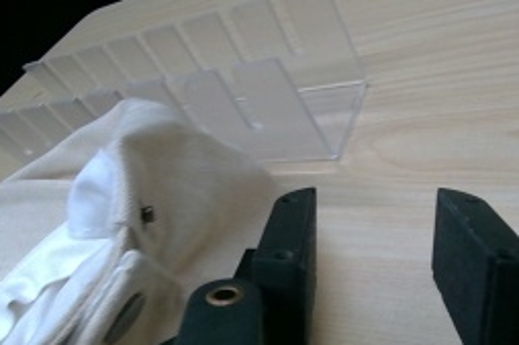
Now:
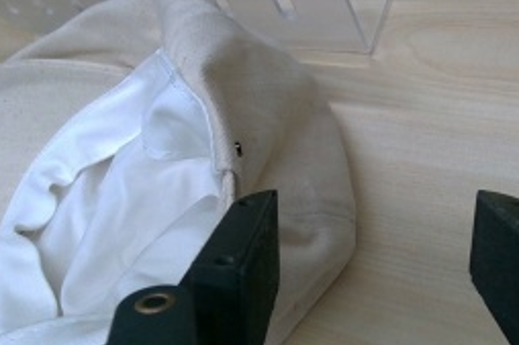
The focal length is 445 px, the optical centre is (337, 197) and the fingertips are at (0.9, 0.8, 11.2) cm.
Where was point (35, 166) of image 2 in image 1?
[2, 284]
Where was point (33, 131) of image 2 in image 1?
[9, 250]
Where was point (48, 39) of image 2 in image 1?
[38, 162]
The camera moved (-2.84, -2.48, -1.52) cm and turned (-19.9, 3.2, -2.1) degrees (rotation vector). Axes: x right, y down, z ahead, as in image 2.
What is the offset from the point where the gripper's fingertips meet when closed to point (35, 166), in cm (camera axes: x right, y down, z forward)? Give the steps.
In image 1: (2, 284)
Lens distortion: small
Corrected for the turn = (2, 284) rotated by (19.9, -3.2, 2.1) degrees = (-38, 115)
Parallax in x = -38 - 35 = -73 px
Pixels from centre = -38 - 337 = -375 px
Depth = (focal length * move right - pixels from centre * move ahead) / parallax = (445 * (-2.84) - (-375) * (-1.52)) / (-73) = (-1263.8 - 570) / (-73) = -1833.8 / (-73) = 25.1 cm
Right of the camera ~ -17.2 cm
Down from the camera ~ -1.8 cm
From the fingertips = (right, down, depth) - fingertips = (-17.2, -1.8, 25.1) - (0.9, 0.8, 11.2) = (-18.1, -2.6, 13.9) cm
If I closed now, would that point be between the fingertips? no
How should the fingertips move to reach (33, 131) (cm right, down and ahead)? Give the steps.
In image 1: (9, 250)
Lens distortion: small
Corrected for the turn = (9, 250) rotated by (19.9, -3.2, 2.1) degrees = (-39, 79)
Parallax in x = -39 - 33 = -72 px
Pixels from centre = -39 - 337 = -376 px
Depth = (focal length * move right - pixels from centre * move ahead) / parallax = (445 * (-2.84) - (-376) * (-1.52)) / (-72) = (-1263.8 - 571.52) / (-72) = -1835.32 / (-72) = 25.5 cm
Right of the camera ~ -17.6 cm
Down from the camera ~ -3.8 cm
From the fingertips = (right, down, depth) - fingertips = (-17.6, -3.8, 25.5) - (0.9, 0.8, 11.2) = (-18.5, -4.6, 14.3) cm
If I closed now, would that point be between the fingertips? no
